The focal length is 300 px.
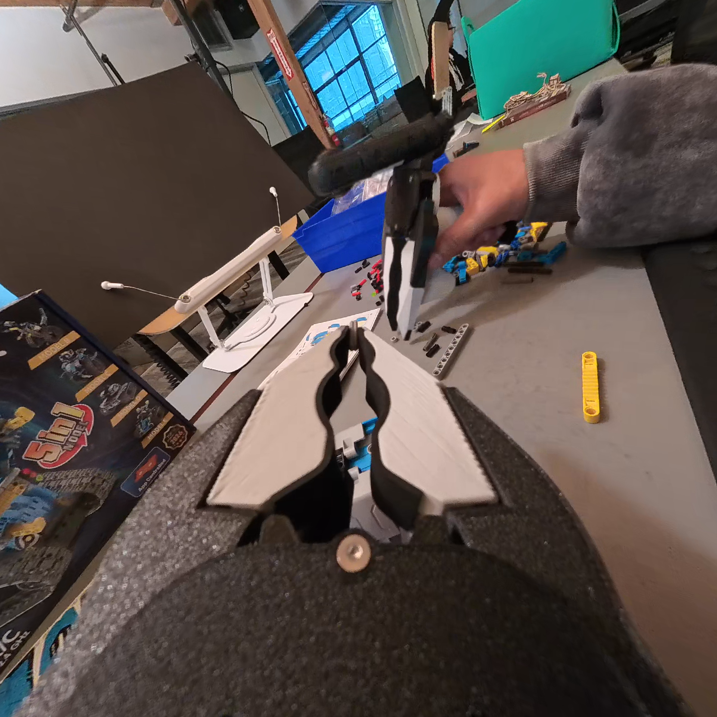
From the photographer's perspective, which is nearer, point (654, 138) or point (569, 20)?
point (654, 138)

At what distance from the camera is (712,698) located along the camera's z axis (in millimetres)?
102

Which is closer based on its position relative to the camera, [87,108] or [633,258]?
[633,258]

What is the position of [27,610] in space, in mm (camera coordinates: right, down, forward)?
(-295, 225, 268)

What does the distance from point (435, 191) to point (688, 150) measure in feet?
0.535

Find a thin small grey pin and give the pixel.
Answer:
[354,328]

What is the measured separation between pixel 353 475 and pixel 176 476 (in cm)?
12.3

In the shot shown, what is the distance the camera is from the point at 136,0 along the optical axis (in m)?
3.384

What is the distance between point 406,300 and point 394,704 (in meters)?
0.280

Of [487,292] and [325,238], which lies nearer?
[487,292]

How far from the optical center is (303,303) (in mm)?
582

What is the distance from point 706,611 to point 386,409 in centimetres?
15.0

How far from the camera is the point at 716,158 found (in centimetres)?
19.5

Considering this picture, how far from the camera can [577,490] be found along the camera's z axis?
162 millimetres

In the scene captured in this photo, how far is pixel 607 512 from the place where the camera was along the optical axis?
5.89 inches

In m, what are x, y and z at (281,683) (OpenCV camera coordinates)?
(-0.010, 0.042, 0.039)

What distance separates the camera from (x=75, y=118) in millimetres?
404

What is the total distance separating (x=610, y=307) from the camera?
240 millimetres
